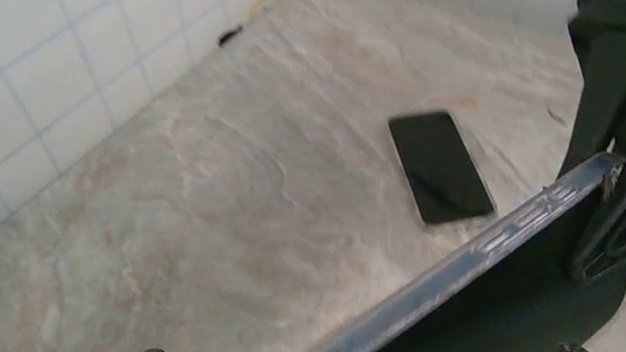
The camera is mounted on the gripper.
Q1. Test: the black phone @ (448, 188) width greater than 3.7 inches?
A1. No.

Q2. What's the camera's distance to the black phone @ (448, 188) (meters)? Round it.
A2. Around 0.51 meters.

